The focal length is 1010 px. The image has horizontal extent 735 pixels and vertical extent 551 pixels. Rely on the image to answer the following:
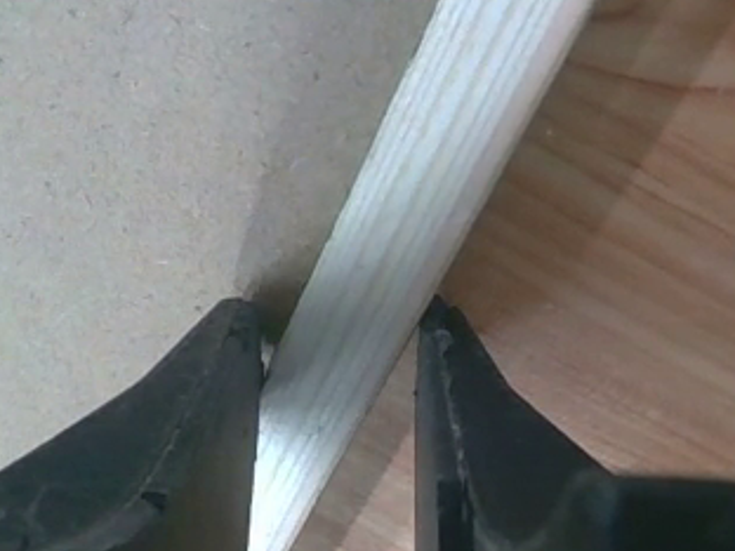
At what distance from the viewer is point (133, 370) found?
0.168m

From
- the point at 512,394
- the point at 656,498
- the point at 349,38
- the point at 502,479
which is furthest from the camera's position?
the point at 349,38

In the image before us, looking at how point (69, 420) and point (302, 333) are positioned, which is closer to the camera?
point (302, 333)

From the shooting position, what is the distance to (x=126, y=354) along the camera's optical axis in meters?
0.167

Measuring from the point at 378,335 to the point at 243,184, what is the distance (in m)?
0.028

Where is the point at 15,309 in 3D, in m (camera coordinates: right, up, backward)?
(-0.059, -0.006, -0.170)

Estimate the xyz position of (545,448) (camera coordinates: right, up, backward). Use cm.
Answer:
(1.6, -1.5, -9.2)

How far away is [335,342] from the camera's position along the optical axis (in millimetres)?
145

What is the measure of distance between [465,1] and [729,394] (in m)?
0.067

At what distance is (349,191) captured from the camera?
13.4cm

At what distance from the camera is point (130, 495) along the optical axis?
0.262 feet

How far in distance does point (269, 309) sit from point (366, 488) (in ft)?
0.133

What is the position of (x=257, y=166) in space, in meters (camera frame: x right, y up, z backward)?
(-0.015, 0.015, -0.140)

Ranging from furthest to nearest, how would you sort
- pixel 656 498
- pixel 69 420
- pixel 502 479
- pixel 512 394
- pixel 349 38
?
1. pixel 69 420
2. pixel 349 38
3. pixel 512 394
4. pixel 502 479
5. pixel 656 498

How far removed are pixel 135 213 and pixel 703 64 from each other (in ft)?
0.272

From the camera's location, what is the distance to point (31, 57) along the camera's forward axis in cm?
14.3

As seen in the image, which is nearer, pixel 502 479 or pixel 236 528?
pixel 502 479

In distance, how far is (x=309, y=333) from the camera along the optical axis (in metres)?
0.145

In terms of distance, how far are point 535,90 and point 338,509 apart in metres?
0.090

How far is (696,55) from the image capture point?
0.120m

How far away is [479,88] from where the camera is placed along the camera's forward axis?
0.395 feet

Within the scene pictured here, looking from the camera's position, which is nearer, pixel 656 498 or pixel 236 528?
pixel 656 498
